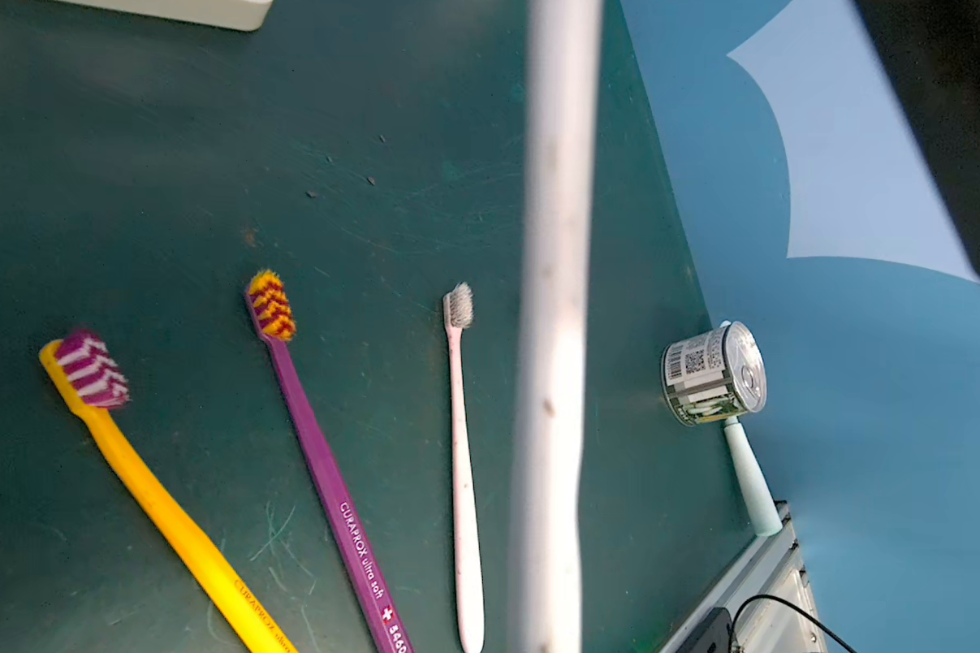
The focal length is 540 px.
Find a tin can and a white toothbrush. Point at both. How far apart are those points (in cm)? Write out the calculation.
Tin can: pixel (713, 366), depth: about 44.2 cm
White toothbrush: pixel (459, 302), depth: about 30.1 cm
Difference in the image plane: about 18.9 cm
Depth difference = 44.2 - 30.1 = 14.1 cm
Distance = sqrt(difference in the image plane^2 + depth difference^2) = sqrt(18.9^2 + 14.1^2) = 23.6 cm
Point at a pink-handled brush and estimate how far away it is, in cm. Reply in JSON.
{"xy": [264, 296], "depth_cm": 22.0}
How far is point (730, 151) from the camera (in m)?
0.56
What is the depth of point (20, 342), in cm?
17.4
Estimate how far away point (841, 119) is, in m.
0.51
